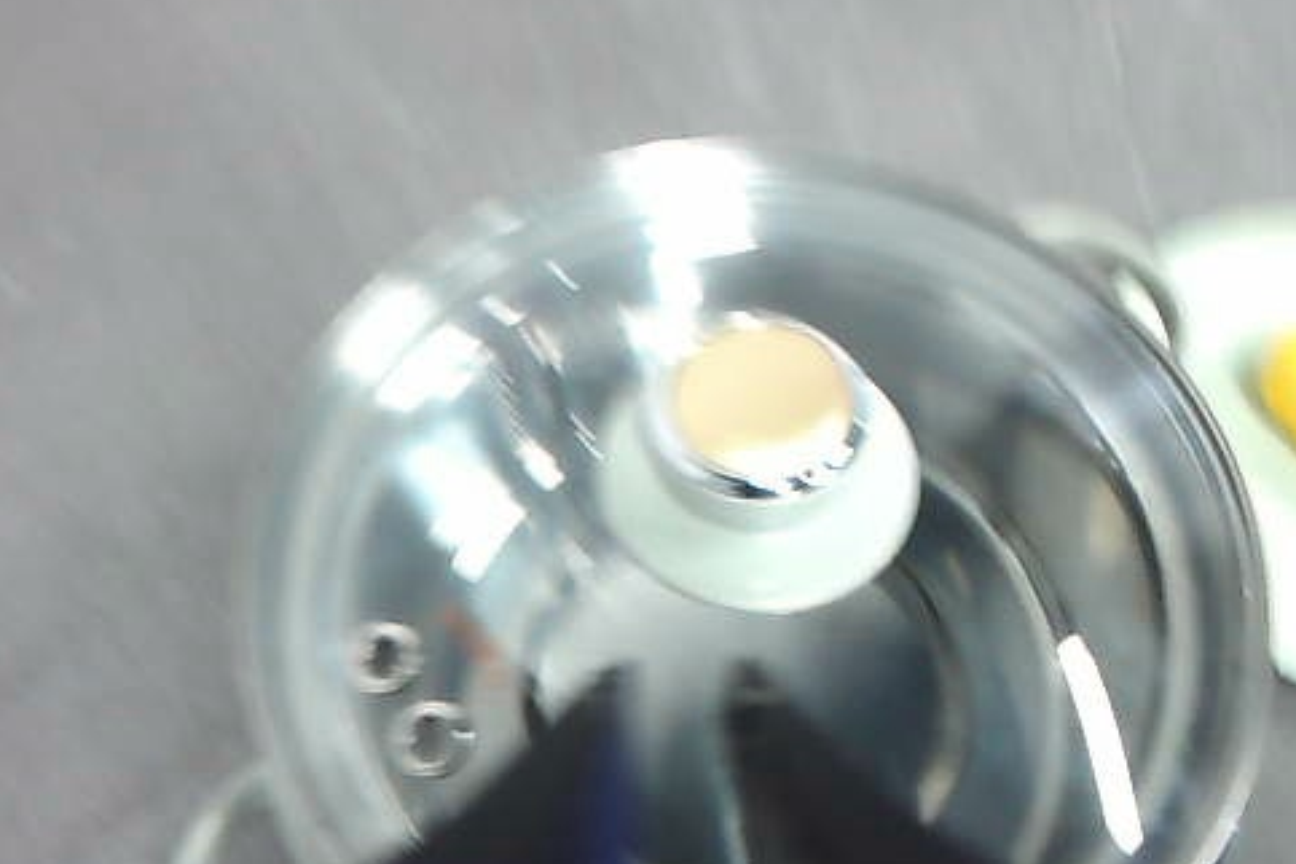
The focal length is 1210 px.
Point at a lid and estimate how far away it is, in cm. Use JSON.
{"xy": [967, 492], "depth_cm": 37.1}
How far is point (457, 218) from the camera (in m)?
0.549
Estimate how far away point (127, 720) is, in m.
0.424
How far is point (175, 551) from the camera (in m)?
0.462
